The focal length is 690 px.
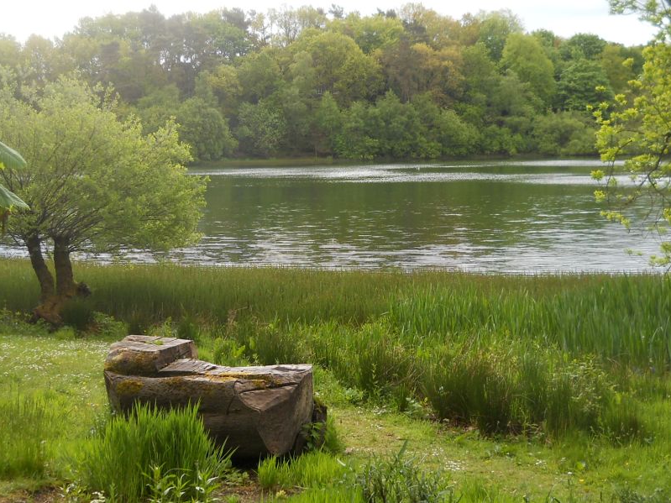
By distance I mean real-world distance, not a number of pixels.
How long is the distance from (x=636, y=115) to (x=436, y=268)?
13272 mm

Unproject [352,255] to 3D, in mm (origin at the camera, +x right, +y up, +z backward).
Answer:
(672, -168, -27675)

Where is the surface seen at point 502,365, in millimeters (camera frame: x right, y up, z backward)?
(1871, -1278, -7746)

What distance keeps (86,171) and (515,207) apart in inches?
1275

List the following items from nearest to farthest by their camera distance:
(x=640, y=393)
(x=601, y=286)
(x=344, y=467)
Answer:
(x=344, y=467) → (x=640, y=393) → (x=601, y=286)

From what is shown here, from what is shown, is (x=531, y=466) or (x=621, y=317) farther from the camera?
(x=621, y=317)

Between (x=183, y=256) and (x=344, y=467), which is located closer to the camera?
(x=344, y=467)

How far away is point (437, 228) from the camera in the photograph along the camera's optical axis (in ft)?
115

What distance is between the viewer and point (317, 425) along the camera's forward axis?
5788 millimetres

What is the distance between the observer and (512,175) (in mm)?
66448

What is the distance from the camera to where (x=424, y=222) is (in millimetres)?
37396

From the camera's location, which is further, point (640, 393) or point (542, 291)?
point (542, 291)

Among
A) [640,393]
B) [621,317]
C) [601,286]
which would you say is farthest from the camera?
[601,286]

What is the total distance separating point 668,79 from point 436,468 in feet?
24.3

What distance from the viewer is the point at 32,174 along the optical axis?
14255mm

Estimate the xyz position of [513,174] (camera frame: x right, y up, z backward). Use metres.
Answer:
(17.35, 7.53, -67.45)

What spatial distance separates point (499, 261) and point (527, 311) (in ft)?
49.3

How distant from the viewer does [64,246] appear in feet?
49.9

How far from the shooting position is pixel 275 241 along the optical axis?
31.8m

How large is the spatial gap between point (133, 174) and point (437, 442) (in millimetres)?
10812

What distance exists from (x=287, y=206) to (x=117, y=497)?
4069 centimetres

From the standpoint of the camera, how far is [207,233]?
35847mm

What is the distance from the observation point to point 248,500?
15.6ft
